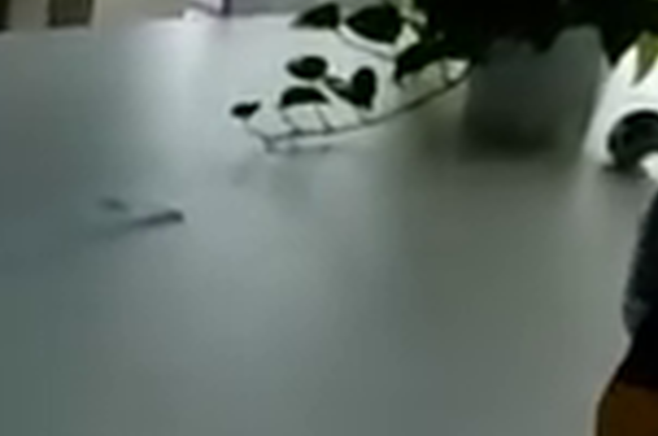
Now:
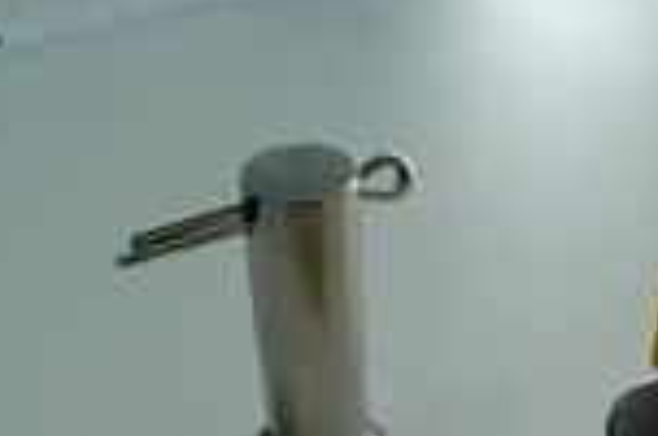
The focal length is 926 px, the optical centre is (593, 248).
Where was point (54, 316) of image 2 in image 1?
out of view
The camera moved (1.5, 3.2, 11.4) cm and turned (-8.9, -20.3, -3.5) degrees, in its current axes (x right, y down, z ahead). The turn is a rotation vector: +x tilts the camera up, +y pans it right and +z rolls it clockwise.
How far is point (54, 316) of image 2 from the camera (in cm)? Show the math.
In image 1: out of view, so can't triangulate
Estimated depth ≈ 19.9 cm
